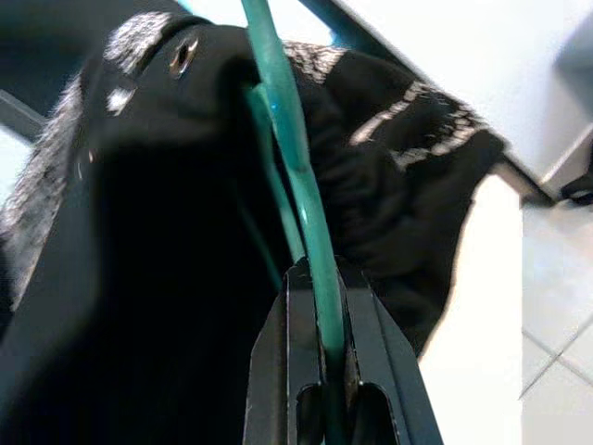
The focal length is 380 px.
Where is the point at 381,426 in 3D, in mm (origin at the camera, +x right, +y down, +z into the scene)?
(15, 37, 64)

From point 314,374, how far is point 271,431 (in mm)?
14

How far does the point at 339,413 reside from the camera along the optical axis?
0.069 meters

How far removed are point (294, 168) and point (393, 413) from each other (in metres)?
0.048

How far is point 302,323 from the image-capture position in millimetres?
74

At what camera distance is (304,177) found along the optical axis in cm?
7.6

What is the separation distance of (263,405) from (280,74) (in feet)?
0.188

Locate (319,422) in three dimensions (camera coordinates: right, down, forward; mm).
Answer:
(4, 37, 65)

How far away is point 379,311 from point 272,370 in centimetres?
2.6

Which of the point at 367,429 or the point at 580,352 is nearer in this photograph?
the point at 367,429

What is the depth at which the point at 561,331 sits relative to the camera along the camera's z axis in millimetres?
868

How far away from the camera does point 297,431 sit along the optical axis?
64mm

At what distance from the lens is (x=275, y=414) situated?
0.060 m

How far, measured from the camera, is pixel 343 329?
0.074m

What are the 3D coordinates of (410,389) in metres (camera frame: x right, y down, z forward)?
(0.020, 0.031, 0.065)

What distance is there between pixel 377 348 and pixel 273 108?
49 mm

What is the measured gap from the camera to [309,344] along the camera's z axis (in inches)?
2.76

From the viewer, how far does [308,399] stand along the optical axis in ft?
0.207

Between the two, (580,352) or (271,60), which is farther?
(580,352)
